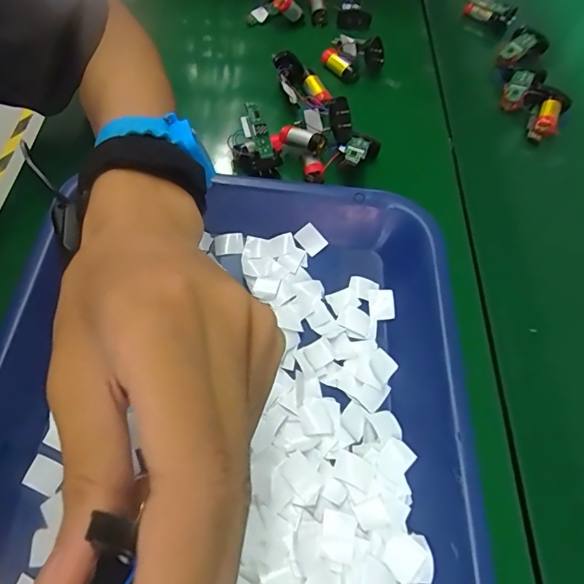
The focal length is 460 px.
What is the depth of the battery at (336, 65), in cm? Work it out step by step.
Opposite edges: (323, 52), (356, 79)
Actual size ≈ 4.0 cm
Size in pixels = √((356 − 323)² + (79 − 52)²) = 43 px
Distance from the camera = focal length × actual size / size in pixels = 460 × 4.0 / 43 = 42.8 cm
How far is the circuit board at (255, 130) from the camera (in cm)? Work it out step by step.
Opposite edges: (244, 103), (272, 158)
Actual size ≈ 4.5 cm
Size in pixels = √((272 − 244)² + (158 − 103)²) = 62 px
Distance from the camera = focal length × actual size / size in pixels = 460 × 4.5 / 62 = 33.4 cm
